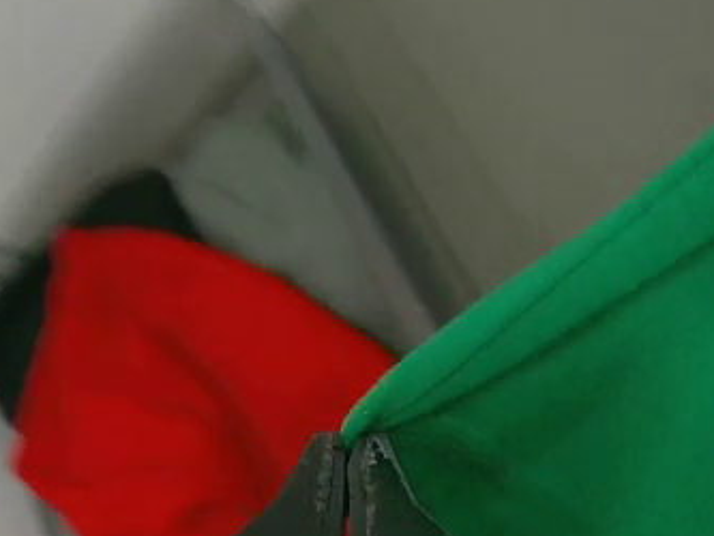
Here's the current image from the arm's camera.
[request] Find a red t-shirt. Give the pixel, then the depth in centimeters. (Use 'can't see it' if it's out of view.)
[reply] 172,389, 45 centimetres
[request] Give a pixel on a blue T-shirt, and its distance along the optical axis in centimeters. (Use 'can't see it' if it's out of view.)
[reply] can't see it
